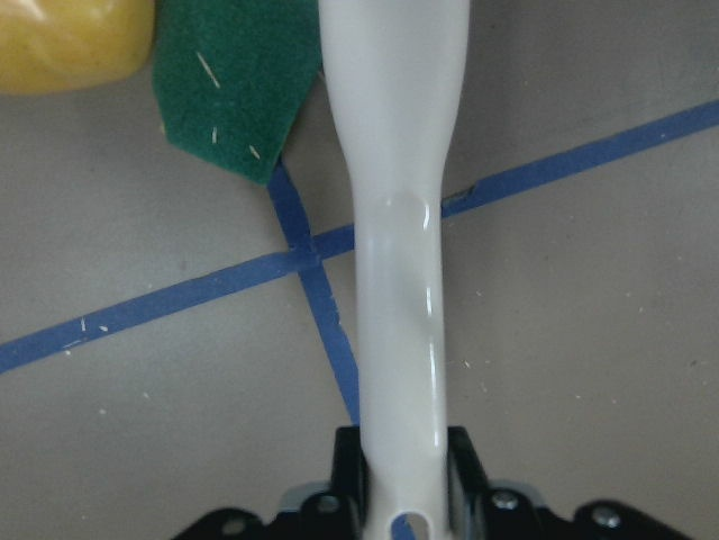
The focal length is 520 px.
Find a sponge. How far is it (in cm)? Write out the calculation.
Pixel: (238, 62)
Edge pixels: (155, 92), (307, 92)
Apparent size = 307 - 155 = 152 px
True size: about 4.9 cm
Distance = focal length * true size / apparent size = 520 * 4.9 / 152 = 16.8 cm
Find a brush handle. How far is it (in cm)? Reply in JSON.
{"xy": [393, 53], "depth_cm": 13.1}
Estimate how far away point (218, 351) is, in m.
0.199
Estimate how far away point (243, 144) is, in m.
0.179
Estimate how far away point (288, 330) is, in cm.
20.1
